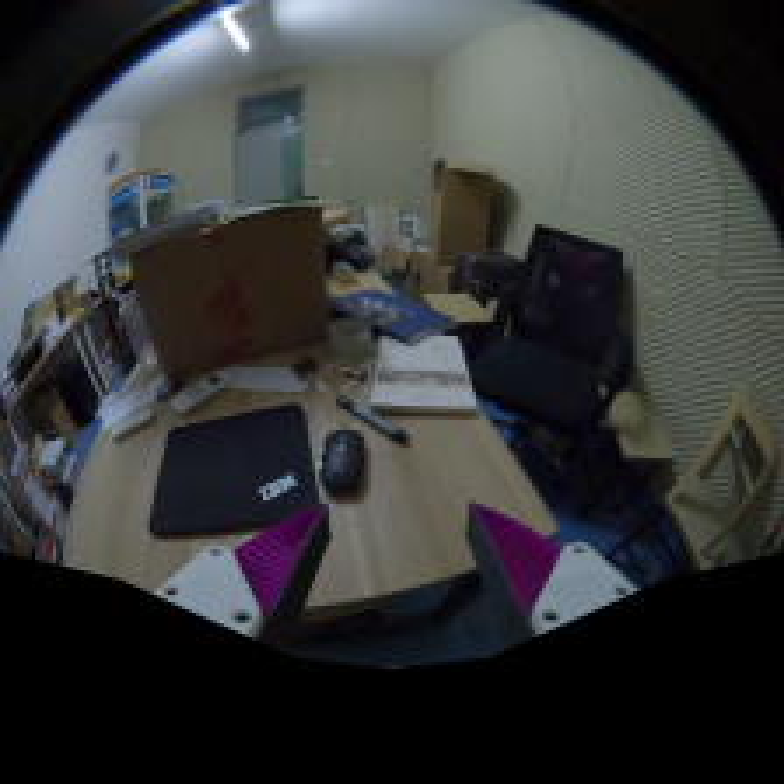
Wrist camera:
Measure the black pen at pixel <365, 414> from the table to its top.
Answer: 1.5 centimetres
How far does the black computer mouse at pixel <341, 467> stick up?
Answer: 3.5 centimetres
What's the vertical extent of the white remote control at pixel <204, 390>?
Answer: 1.9 centimetres
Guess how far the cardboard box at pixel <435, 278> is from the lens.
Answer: 222.7 centimetres
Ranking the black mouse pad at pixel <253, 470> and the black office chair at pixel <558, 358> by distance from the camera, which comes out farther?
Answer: the black office chair
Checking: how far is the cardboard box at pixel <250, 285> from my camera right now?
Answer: 52.9 centimetres
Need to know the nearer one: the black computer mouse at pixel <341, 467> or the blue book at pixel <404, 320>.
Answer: the black computer mouse
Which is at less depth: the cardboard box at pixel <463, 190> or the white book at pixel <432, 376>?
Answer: the white book
